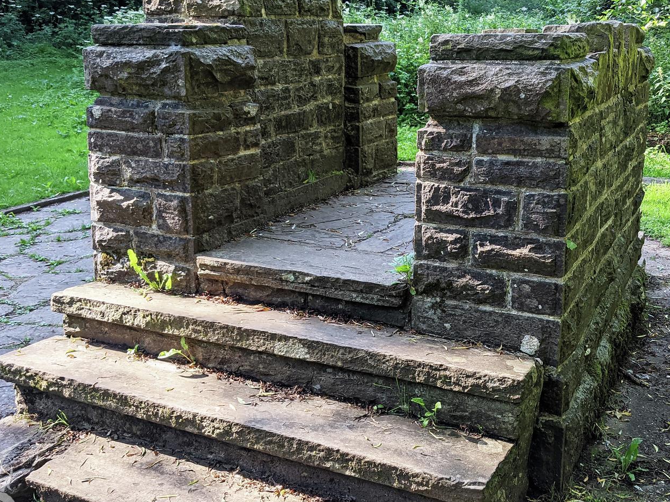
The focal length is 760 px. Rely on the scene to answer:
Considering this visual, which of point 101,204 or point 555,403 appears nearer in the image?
point 555,403

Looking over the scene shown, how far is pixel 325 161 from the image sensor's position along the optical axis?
5.19 metres

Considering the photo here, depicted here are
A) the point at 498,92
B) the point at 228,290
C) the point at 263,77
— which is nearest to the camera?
the point at 498,92

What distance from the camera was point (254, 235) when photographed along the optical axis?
13.6 feet

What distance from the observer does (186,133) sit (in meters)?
3.54

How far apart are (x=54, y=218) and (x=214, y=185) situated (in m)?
3.83

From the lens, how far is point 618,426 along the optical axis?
3633 millimetres

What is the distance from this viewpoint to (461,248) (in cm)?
301

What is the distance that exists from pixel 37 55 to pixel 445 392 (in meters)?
17.5

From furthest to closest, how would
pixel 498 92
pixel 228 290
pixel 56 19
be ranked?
pixel 56 19, pixel 228 290, pixel 498 92

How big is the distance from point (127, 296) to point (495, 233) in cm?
185

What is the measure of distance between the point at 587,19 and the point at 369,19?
393 centimetres

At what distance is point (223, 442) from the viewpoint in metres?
3.06

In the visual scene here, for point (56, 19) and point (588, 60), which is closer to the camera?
point (588, 60)

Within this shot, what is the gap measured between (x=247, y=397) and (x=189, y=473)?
37 cm

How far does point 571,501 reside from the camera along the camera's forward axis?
9.89ft

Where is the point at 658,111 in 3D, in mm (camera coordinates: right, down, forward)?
(4775, -2068, 10890)

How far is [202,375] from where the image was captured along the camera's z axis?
342 centimetres

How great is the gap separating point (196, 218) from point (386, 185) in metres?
2.22

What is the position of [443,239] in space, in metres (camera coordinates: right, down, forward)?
(0.44, -0.05, 3.03)

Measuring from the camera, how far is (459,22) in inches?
545

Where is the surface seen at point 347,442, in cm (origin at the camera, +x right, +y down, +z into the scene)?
(5, 70, 281)
